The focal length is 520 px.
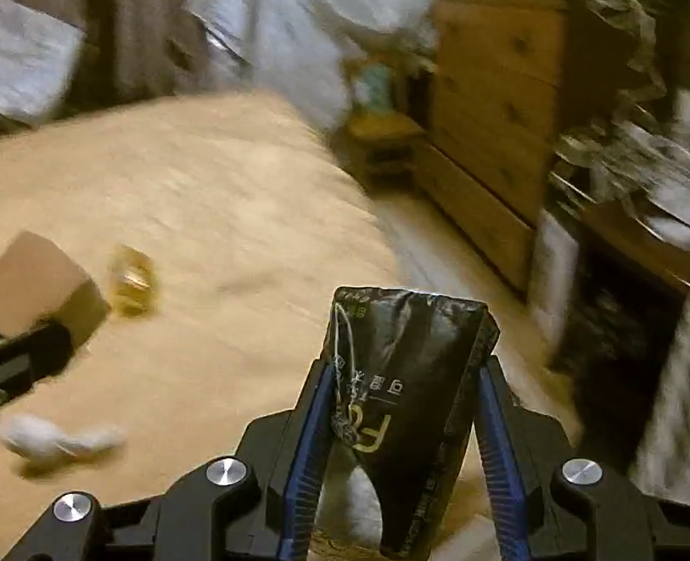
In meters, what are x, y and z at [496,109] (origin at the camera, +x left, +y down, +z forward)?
(-0.426, -0.486, 1.385)

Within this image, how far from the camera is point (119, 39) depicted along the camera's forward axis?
225.6cm

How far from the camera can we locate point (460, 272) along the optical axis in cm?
159.0

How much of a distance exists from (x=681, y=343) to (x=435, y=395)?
2.470ft

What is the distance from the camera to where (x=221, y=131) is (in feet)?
3.711

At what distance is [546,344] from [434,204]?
87.8 centimetres

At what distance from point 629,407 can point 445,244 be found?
1.032 meters

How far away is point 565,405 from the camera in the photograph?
1073 millimetres

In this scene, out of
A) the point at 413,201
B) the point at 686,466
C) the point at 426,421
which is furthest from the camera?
the point at 413,201

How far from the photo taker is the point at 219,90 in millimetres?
2232

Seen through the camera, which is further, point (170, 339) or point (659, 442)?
point (659, 442)

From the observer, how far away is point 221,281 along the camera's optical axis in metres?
0.573

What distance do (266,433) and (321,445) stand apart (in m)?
0.012

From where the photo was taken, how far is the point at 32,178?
3.264 feet

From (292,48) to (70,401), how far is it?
1806mm

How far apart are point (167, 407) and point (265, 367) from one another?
0.305 feet

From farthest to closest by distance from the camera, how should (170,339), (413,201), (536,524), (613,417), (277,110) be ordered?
(413,201) → (277,110) → (613,417) → (170,339) → (536,524)

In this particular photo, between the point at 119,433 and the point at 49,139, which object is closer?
the point at 119,433

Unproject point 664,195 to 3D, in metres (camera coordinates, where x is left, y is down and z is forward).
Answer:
(-0.640, -0.163, 0.896)

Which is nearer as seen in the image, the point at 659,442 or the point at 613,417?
the point at 659,442

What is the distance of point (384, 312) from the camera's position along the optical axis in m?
0.118

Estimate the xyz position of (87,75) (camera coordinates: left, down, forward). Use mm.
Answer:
(1242, -924, 2110)

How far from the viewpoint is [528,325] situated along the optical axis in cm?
134.0
